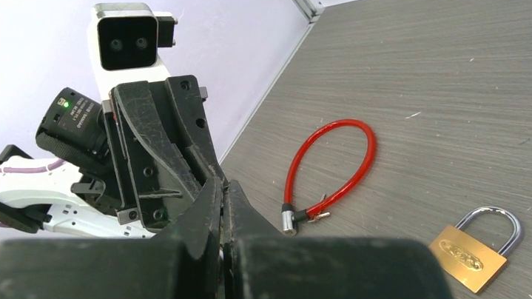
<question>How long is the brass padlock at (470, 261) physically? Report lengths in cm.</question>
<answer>10.1</answer>
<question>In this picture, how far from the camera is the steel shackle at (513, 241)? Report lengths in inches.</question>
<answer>13.7</answer>
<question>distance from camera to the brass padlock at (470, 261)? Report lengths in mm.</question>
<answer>358</answer>
